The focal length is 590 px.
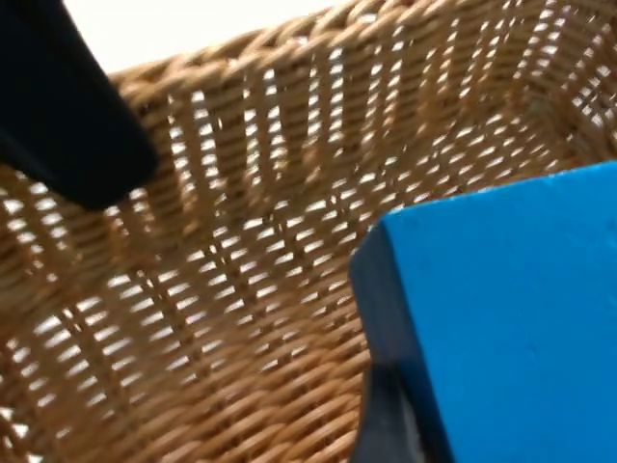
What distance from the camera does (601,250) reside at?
0.10m

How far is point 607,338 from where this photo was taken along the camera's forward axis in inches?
3.73

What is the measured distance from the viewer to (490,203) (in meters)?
0.10

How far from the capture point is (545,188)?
0.328 feet

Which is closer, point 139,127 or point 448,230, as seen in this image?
point 448,230

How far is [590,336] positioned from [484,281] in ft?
0.06

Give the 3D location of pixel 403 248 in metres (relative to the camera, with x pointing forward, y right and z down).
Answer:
(0.096, 0.016, 0.000)

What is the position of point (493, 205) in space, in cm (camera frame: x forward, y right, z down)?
(9.9, 3.1, -0.7)

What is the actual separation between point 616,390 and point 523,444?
1.7 centimetres

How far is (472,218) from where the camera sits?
0.10m

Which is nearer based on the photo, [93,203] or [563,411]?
[563,411]

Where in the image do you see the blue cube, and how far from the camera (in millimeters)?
(501, 318), 94 millimeters

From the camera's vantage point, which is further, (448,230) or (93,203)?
(93,203)

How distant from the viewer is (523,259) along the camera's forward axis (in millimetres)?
96

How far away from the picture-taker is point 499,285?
0.10 m

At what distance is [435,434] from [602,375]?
0.03m

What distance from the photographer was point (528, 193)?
0.327ft
